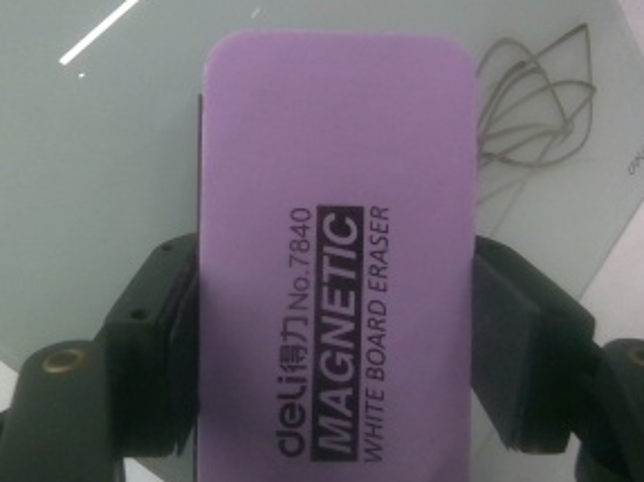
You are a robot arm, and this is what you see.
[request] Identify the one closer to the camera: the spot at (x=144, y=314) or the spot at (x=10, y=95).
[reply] The spot at (x=144, y=314)
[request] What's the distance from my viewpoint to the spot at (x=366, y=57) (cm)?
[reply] 8.4cm
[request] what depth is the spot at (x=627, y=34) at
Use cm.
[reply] 18.9cm
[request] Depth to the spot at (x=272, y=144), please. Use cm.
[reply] 8.3cm
